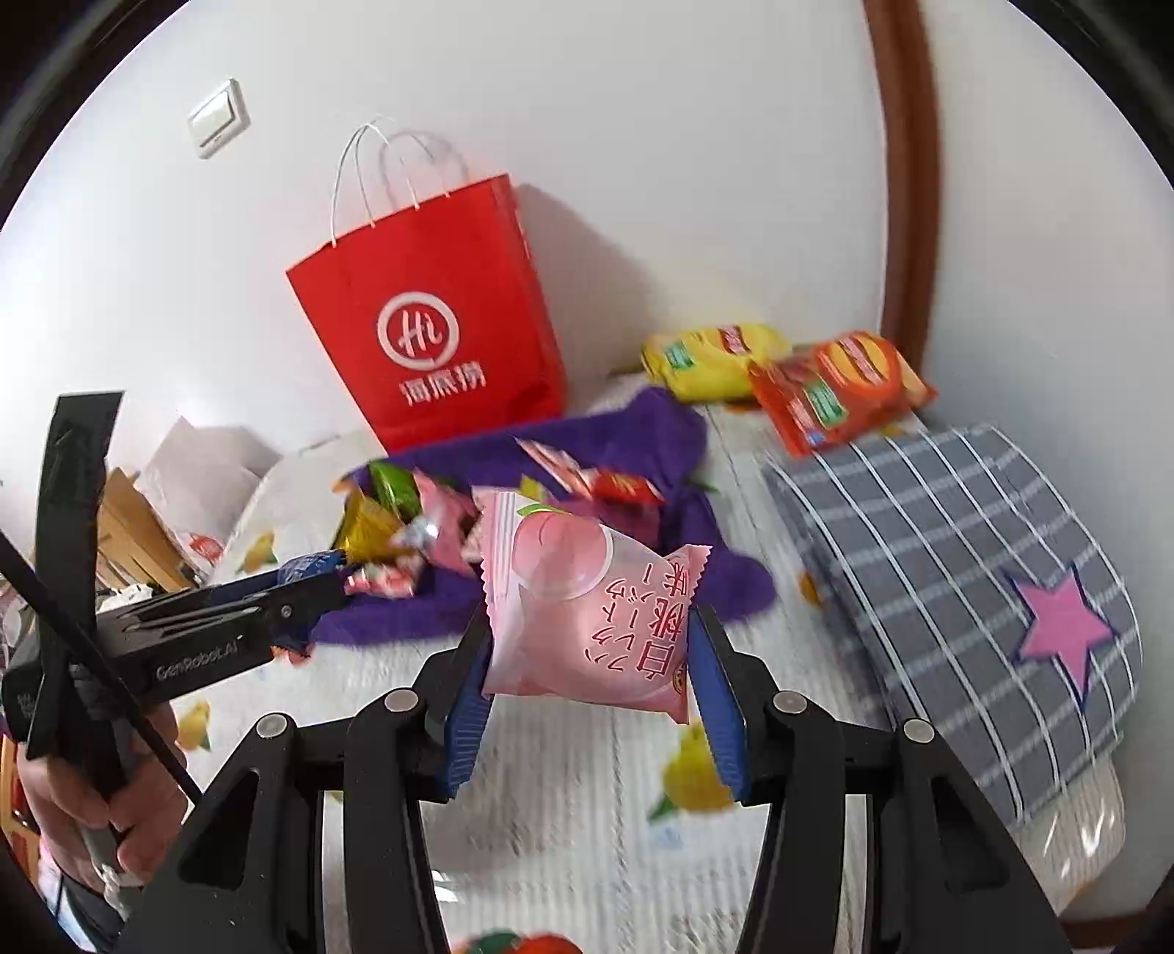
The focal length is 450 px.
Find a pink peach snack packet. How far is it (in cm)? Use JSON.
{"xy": [588, 610], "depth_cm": 10.4}
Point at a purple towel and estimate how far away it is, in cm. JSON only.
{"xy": [654, 439], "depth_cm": 41.3}
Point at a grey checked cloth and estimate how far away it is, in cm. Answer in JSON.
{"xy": [915, 531], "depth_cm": 27.4}
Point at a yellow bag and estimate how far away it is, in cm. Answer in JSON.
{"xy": [698, 365], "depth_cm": 45.1}
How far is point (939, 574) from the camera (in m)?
0.245
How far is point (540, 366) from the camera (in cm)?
44.3
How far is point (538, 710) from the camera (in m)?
0.273
